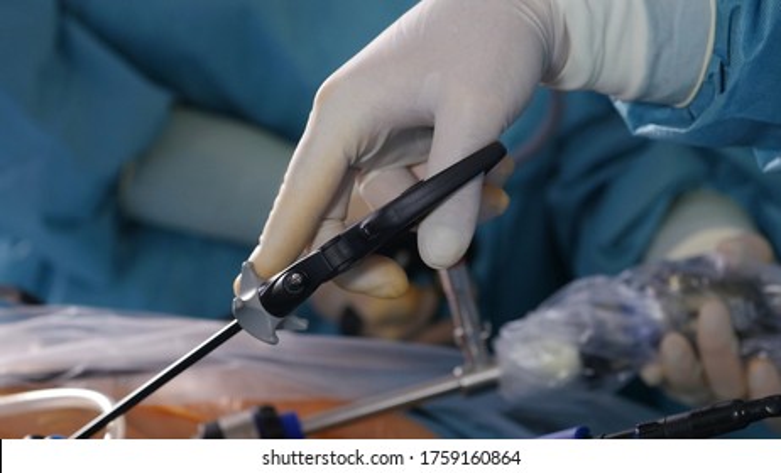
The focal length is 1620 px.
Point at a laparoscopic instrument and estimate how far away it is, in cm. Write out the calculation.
Position in the image: (315, 271)
Edge pixels: (71, 436), (501, 146)
Span in pixels = √((501 - 71)² + (436 - 146)²) = 519 px
Actual span ≈ 25.0 cm
Depth = focal length · actual span / span in pixels = 1620 · 25.0 / 519 = 78.0 cm
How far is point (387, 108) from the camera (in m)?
0.860
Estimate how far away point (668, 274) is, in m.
1.129
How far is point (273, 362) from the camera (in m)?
1.100
